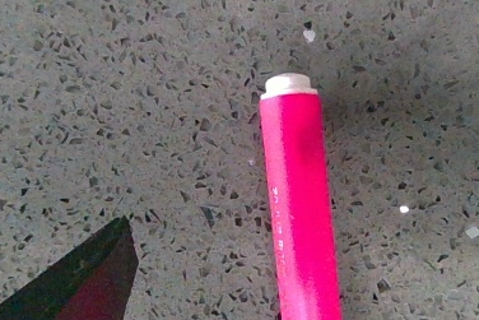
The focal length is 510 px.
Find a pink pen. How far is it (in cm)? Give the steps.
Location: (291, 105)
Edge pixels: (275, 251), (333, 245)
Span in pixels = √((333 - 275)² + (251 - 245)²) = 58 px
Actual span ≈ 1.4 cm
Depth = focal length · actual span / span in pixels = 510 · 1.4 / 58 = 12.3 cm
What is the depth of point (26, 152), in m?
0.139
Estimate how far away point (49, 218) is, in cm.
13.7
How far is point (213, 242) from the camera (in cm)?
13.5
